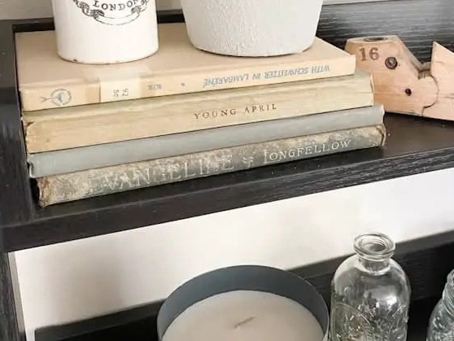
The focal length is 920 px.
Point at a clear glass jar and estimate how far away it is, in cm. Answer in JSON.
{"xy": [369, 316], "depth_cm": 70.2}
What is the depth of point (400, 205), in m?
0.769
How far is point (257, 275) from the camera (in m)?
0.619
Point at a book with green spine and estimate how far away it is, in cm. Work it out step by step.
Position in the image: (202, 164)
Edges: (39, 191), (384, 134)
Apparent size = sqrt((384 - 39)**2 + (191 - 134)**2) = 350 px
Physical size ~ 18.5 cm
Distance from the camera = focal length * physical size / apparent size = 920 * 18.5 / 350 = 48.6 cm
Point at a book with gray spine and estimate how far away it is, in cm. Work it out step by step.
Position in the image: (198, 141)
Edges: (28, 166), (383, 113)
Apparent size = sqrt((383 - 28)**2 + (166 - 113)**2) = 359 px
Physical size ~ 18.8 cm
Distance from the camera = focal length * physical size / apparent size = 920 * 18.8 / 359 = 48.2 cm
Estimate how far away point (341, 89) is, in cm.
51.7
